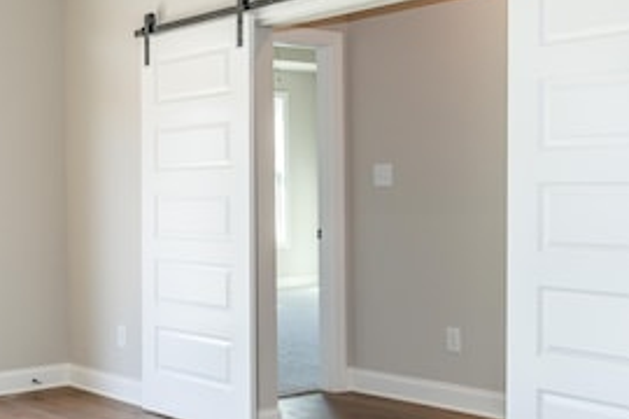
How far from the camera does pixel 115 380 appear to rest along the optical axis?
18.5 feet

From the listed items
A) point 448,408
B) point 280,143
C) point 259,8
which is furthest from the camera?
point 280,143

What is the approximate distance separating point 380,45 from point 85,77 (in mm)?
1857

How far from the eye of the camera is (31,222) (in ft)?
19.2

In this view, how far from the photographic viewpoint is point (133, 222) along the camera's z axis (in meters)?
5.53

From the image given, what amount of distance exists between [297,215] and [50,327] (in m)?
6.98

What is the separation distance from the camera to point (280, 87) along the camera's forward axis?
12410 mm

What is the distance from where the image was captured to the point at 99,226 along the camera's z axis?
579 centimetres

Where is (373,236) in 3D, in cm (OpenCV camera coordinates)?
(35, 17, 595)

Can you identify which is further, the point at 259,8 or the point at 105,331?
the point at 105,331

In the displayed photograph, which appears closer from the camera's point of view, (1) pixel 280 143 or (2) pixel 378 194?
(2) pixel 378 194

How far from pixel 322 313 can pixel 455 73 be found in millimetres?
1678

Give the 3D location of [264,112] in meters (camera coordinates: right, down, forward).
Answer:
(-0.26, -0.49, 4.74)

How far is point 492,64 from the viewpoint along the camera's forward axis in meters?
5.48

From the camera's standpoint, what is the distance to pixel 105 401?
554cm

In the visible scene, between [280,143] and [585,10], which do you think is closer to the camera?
[585,10]

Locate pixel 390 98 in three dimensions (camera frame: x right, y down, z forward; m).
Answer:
(0.44, -0.67, 5.87)

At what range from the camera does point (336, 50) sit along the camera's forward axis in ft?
19.6

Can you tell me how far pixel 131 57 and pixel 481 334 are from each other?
101 inches

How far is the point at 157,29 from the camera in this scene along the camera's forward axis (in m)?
5.22

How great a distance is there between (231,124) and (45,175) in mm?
1758

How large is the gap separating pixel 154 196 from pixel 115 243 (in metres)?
0.60

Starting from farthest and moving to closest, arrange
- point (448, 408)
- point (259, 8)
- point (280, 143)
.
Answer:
point (280, 143) → point (448, 408) → point (259, 8)
